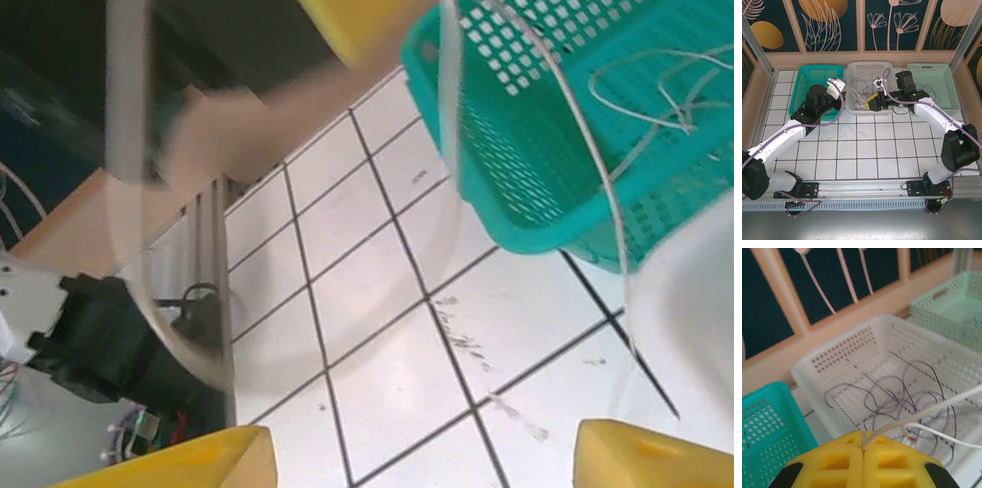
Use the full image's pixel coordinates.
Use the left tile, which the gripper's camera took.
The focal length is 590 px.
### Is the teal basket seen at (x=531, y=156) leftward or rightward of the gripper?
right

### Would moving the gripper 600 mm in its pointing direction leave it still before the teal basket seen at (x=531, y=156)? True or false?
false

